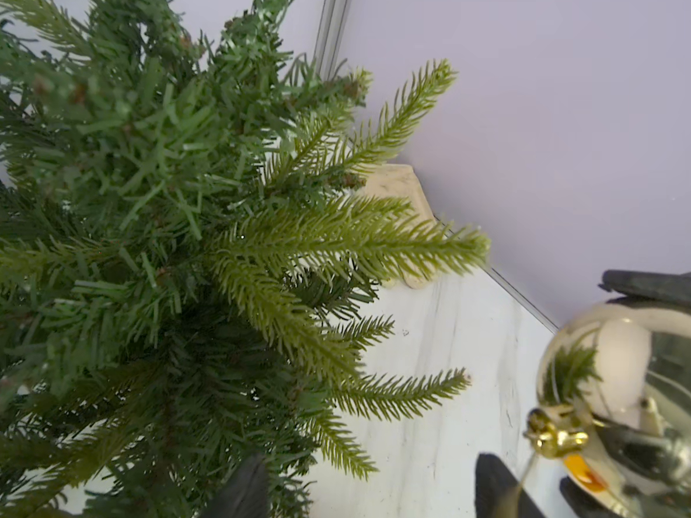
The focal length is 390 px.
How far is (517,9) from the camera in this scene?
49.7 cm

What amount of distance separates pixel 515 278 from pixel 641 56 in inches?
14.24

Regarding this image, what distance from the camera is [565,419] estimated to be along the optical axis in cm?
9.5

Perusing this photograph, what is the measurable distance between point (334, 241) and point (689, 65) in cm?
50.9

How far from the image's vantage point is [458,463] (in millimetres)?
456

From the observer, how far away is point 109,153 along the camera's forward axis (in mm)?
111

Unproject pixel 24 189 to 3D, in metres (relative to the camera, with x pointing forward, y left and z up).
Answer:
(0.203, 0.154, 0.031)

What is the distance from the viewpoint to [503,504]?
7.5 cm

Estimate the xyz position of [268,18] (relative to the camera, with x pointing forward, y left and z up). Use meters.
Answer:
(0.149, 0.028, 0.085)

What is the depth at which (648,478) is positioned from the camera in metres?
0.089

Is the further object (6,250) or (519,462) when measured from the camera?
(519,462)

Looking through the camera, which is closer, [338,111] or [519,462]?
[338,111]

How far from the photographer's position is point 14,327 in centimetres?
14.9

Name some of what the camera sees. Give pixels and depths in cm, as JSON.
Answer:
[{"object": "mirrored gold bauble", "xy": [663, 418], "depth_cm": 8.7}]

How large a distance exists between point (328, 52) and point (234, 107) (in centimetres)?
66.3

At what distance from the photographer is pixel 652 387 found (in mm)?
89

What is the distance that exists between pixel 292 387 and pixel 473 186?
0.559 m

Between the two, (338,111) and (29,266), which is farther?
(29,266)
